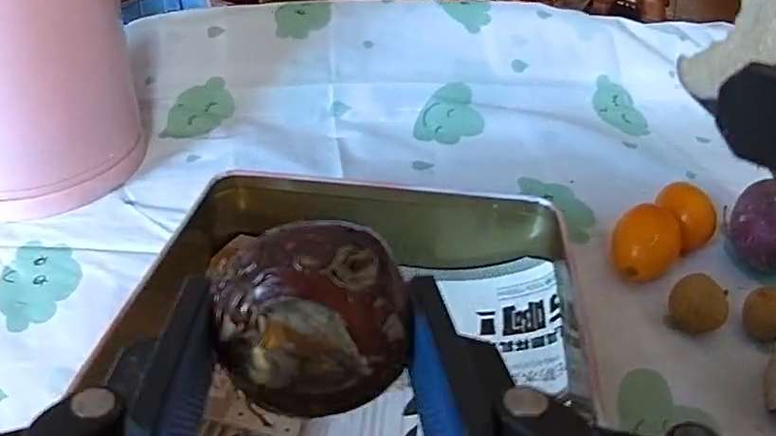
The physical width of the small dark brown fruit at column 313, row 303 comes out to 3.6 centimetres.
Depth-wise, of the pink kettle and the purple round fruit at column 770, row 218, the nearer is the purple round fruit.
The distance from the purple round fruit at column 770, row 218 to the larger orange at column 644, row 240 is 7.8 centimetres.
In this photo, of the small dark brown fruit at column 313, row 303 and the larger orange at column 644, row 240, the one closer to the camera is the small dark brown fruit.
